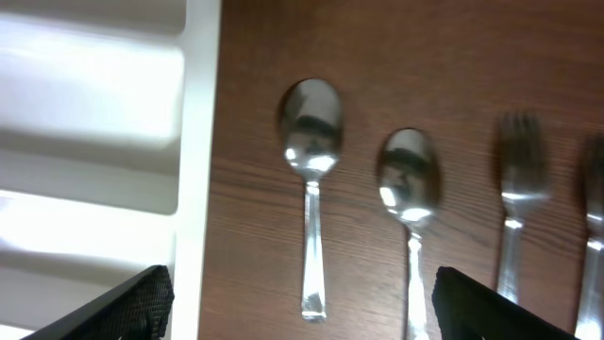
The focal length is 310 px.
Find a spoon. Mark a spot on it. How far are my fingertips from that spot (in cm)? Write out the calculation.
Where the fingertips would meet: pixel (298, 281), depth ≈ 9.5 cm
Spoon: pixel (311, 119), depth ≈ 21.3 cm
Forward = object depth - fingertip depth = 21.3 - 9.5 = 11.8 cm
Right of the fingertips ≈ 0.9 cm
Down from the fingertips ≈ -6.9 cm
Distance = √(forward² + right² + down²) = √(11.8² + 0.9² + (-6.9)²) = 13.7 cm
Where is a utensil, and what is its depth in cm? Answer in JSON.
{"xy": [525, 188], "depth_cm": 21.0}
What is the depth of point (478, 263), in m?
0.226
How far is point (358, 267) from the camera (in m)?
0.234
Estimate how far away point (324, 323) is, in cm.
24.7
